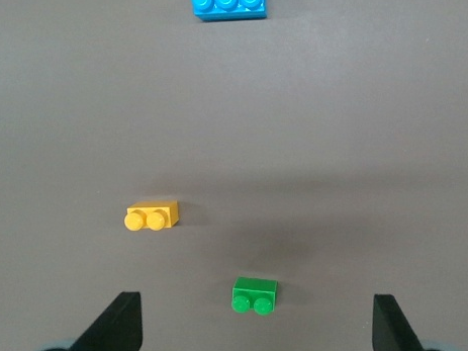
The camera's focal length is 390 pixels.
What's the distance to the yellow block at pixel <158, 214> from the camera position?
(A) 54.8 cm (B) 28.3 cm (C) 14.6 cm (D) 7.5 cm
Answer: (A)
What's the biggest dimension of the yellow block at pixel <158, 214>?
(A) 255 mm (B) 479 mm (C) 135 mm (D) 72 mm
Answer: (D)
